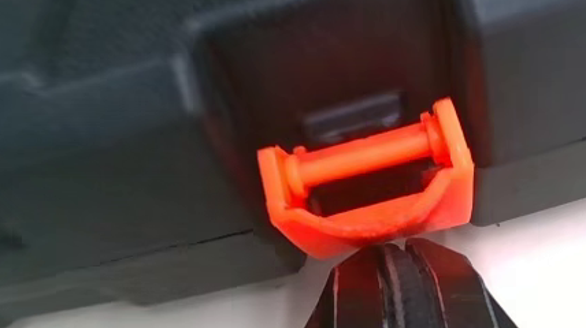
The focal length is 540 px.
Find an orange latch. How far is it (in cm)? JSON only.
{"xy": [290, 174], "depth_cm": 7.1}
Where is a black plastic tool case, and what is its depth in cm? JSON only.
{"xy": [136, 29], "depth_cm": 6.8}
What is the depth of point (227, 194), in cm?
7.5
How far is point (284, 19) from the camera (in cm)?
6.4
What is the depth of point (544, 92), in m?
0.070
